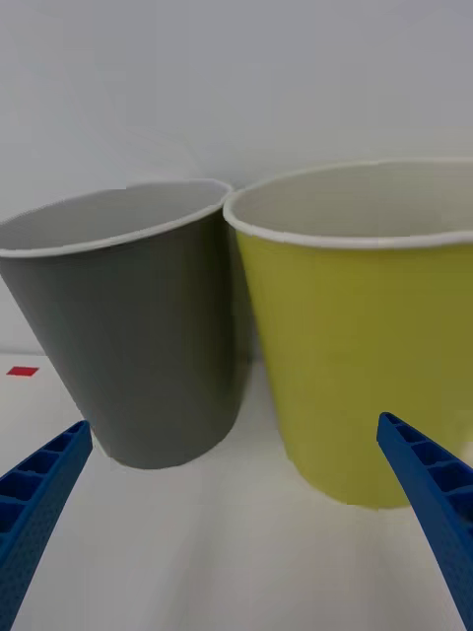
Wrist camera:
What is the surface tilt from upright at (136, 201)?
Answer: 16 deg.
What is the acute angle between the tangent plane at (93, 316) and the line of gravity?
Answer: 9 deg.
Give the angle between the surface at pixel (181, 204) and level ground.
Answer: 77 deg.
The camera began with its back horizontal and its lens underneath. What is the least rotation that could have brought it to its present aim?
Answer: 61 deg.
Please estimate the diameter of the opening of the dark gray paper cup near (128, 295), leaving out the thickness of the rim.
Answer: 19.3 cm.
